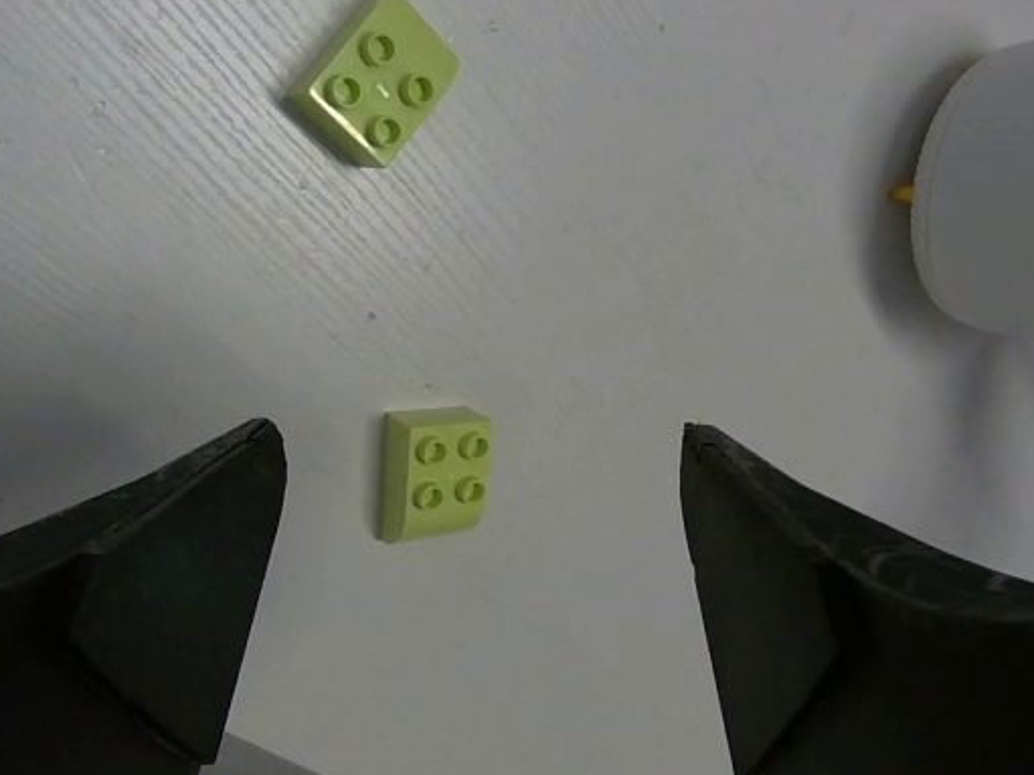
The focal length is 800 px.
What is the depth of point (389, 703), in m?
0.302
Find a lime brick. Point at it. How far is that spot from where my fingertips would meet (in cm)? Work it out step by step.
Where the fingertips would meet: at (478, 441), depth ≈ 14.9 cm
Lime brick: at (438, 472), depth ≈ 26.7 cm
Ahead = object depth - fingertip depth = 26.7 - 14.9 = 11.8 cm
Right of the fingertips ≈ -1.8 cm
Down from the fingertips ≈ 2.4 cm
Straight-line distance = sqrt(ahead^2 + right^2 + down^2) = sqrt(11.8^2 + (-1.8)^2 + 2.4^2) = 12.2 cm
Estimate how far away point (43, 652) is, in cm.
7.4
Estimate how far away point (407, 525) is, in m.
0.266
